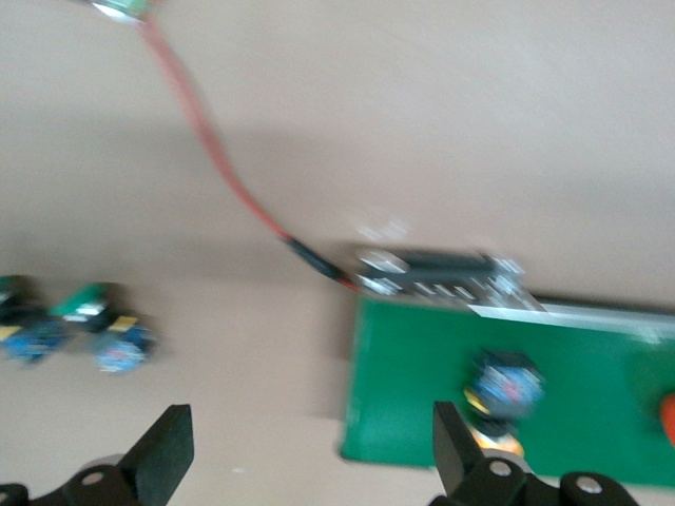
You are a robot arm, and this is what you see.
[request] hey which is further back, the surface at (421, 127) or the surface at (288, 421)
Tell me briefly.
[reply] I'd go with the surface at (288, 421).
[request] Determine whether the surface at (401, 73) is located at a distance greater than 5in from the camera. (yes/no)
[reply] Yes
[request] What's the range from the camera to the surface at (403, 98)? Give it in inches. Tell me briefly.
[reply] Close to 12.0in.
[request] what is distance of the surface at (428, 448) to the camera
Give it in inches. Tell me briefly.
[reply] I'd estimate 13.0in.
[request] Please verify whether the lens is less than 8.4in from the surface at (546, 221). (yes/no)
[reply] No
